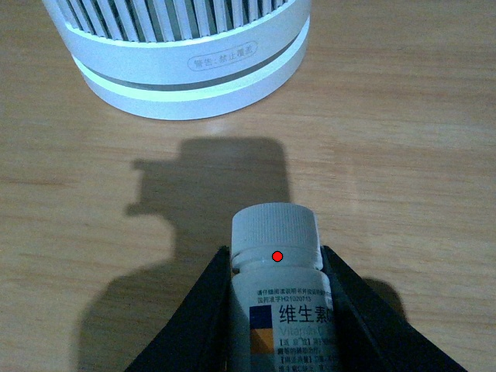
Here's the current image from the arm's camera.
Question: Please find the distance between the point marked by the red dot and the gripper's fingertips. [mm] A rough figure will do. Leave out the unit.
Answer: 18

